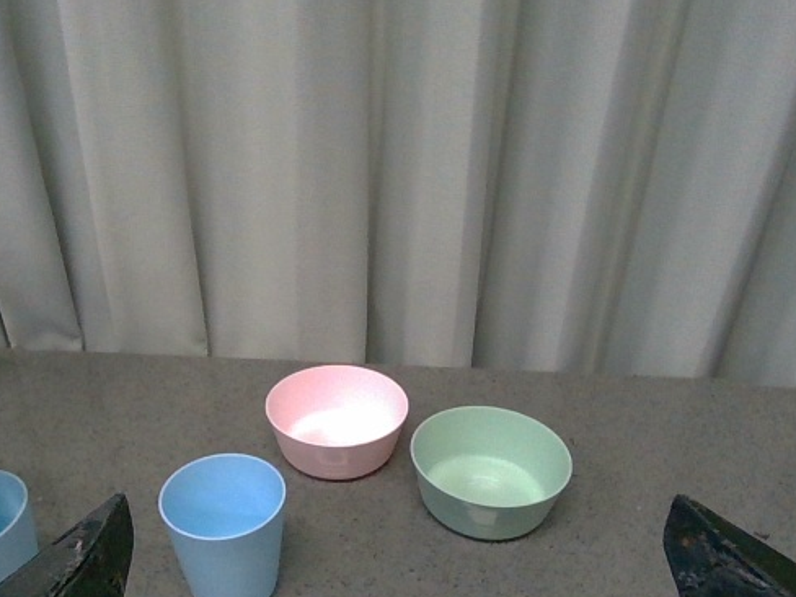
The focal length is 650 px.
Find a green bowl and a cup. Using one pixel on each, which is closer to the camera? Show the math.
Green bowl: at (491, 465), depth: about 53.7 cm
Cup: at (221, 504), depth: about 43.2 cm
Compare the depths: 43.2 < 53.7
Closer: cup
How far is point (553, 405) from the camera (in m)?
0.629
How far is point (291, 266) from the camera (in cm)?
64.7
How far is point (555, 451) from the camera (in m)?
0.499
